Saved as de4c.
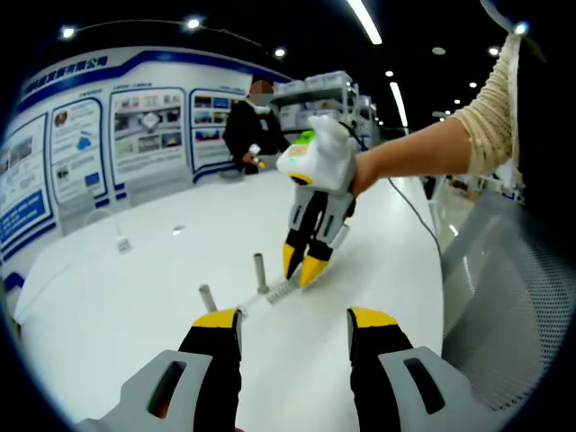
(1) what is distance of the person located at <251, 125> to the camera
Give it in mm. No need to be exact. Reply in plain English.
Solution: Depth: 1217mm.
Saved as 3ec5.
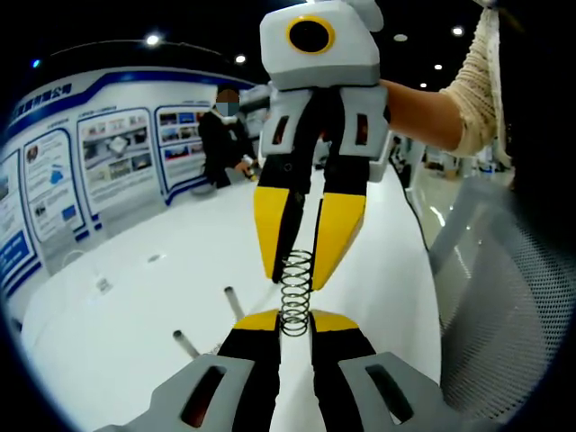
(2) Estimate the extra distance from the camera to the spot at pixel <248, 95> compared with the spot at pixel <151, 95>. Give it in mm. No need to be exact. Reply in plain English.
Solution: The gap is 969mm.
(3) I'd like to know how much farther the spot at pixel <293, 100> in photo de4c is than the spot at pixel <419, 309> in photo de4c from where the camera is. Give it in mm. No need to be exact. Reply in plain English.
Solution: 2460mm farther.
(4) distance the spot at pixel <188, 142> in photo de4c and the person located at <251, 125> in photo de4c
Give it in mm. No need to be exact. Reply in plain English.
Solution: About 1231mm apart.
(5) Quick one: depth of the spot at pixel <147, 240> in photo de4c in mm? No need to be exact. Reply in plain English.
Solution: The camera is 395mm from the spot at pixel <147, 240> in photo de4c.
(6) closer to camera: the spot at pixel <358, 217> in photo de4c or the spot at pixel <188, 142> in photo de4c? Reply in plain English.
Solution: The spot at pixel <358, 217> in photo de4c is closer.
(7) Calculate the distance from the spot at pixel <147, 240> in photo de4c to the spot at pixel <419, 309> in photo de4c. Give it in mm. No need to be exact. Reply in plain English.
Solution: I get 587mm.
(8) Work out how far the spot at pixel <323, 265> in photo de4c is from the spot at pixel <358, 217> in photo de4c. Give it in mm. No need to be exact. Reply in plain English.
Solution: 314mm
